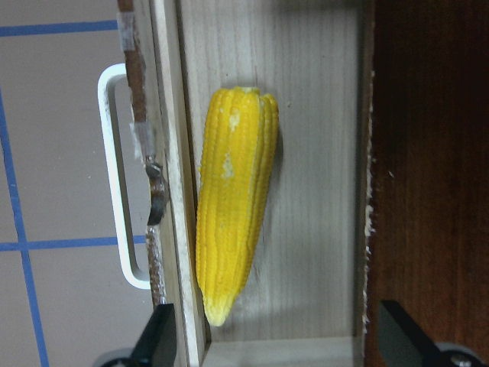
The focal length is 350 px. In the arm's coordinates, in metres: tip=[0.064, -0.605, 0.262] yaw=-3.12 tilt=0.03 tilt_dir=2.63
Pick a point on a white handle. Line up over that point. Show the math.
White handle: at (114, 73)
Going straight down, the gripper lands at: (259, 241)
Gap right in the image ≈ -0.099 m
Gap up in the image ≈ 0.125 m
Image right, in the arm's axes = (cos(yaw), sin(yaw)) = (cos(-3.12), sin(-3.12)) = (-1.000, -0.022)
Image up, in the arm's axes = (-sin(yaw), cos(yaw)) = (0.022, -1.000)
Move = gap right × image right + gap up × image up = -0.099 × (-1.000, -0.022) + 0.125 × (0.022, -1.000) = (0.102, -0.123) m
Target = tip + move = (0.064, -0.605) + (0.102, -0.123) = (0.166, -0.728) m
Length of the move = √(0.102² + (-0.123)²) = 0.160 m
Lined up already (within 0.02 m)? 0.160 ≥ 0.02, so no
